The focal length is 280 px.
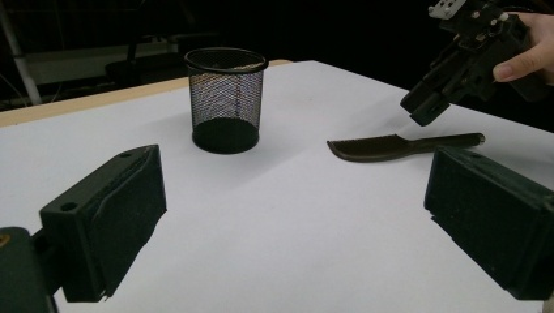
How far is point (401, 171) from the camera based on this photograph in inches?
13.13

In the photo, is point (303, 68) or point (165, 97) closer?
point (165, 97)

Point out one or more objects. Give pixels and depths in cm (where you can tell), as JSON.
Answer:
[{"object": "dark brown comb", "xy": [392, 145], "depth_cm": 37.0}, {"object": "black mesh cup", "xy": [225, 98]}]

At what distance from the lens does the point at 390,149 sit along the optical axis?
0.361m

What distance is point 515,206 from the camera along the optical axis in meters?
0.069

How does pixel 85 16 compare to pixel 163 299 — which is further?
pixel 85 16

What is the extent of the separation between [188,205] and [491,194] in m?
0.228

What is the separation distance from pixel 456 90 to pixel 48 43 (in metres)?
1.916

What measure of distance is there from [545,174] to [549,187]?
0.031 m

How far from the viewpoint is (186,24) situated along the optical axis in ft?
3.356

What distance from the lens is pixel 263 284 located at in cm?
19.8

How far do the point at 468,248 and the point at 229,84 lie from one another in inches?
9.61

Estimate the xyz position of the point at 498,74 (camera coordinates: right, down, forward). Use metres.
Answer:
(0.227, -0.084, 0.288)

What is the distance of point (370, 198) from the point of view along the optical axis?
0.940 feet

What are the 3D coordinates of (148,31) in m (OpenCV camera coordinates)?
(-0.420, -0.409, 0.921)

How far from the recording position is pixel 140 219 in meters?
0.076

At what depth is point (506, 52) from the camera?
0.950 ft

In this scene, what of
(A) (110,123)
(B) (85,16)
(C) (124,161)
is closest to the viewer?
(C) (124,161)
